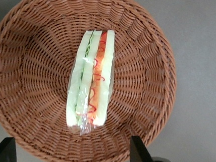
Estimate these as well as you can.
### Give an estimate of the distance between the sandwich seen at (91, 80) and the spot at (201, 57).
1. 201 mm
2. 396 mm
1. 201 mm

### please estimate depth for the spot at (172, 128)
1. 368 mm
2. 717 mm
1. 368 mm

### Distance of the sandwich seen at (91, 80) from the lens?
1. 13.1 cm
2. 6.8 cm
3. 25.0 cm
3. 25.0 cm

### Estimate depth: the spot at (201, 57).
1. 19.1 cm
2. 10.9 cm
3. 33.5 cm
3. 33.5 cm

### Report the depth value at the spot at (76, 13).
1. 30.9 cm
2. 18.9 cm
1. 30.9 cm

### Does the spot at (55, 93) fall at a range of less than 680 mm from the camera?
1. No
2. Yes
2. Yes

